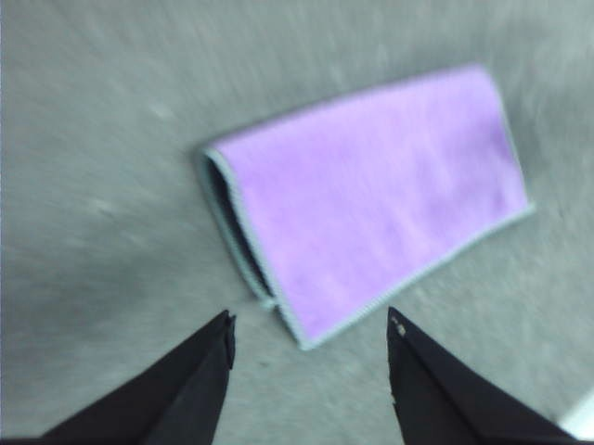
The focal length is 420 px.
Operator: Are the camera and the point at (460, 156) separated by more than 480 mm?
A. No
B. Yes
Robot: A.
Operator: What's the camera's distance to the point at (200, 336)?
A. 56 mm
B. 107 mm
Robot: B.
Operator: Pick the nearer of the point at (191, 400) and the point at (501, 96).
A. the point at (501, 96)
B. the point at (191, 400)
Robot: B.
Operator: In this picture, how far from the camera is the point at (267, 31)?
A. 61 mm
B. 177 mm
C. 104 mm
D. 302 mm
Robot: D.
Operator: From where the camera is, is the point at (432, 127) the more distant one compared to the point at (33, 208)?
A. Yes
B. No
Robot: A.
Operator: What is the direct line distance between the point at (33, 208) and the point at (460, 156)?
A. 199 mm
B. 136 mm
C. 93 mm
D. 291 mm
Robot: D.
